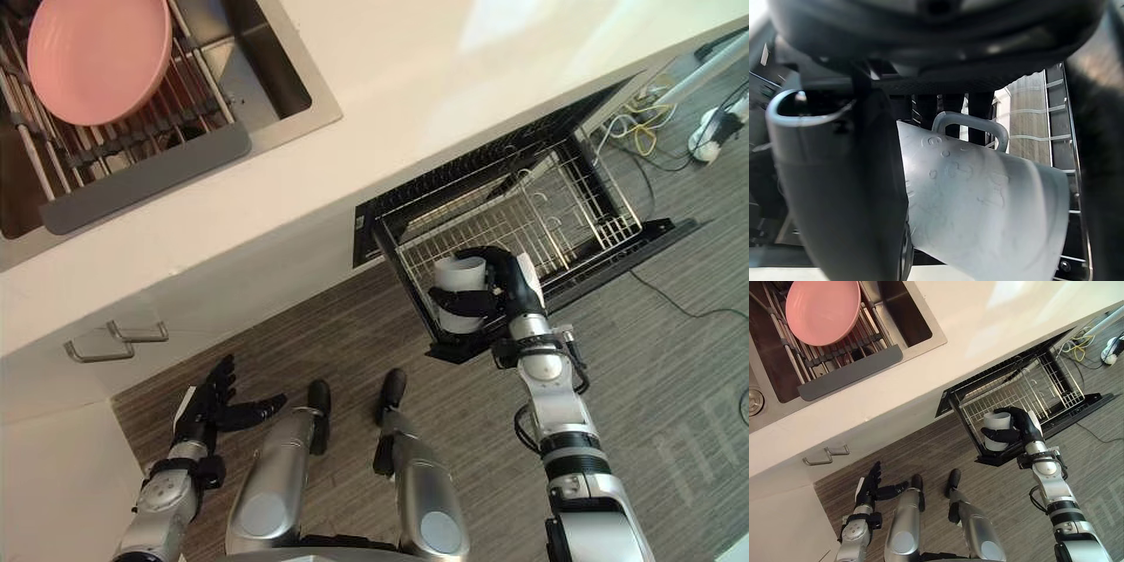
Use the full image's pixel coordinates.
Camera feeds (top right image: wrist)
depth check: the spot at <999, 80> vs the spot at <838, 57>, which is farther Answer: spot at <999, 80>
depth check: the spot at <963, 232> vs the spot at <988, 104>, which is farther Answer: spot at <988, 104>
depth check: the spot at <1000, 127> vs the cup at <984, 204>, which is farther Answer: spot at <1000, 127>
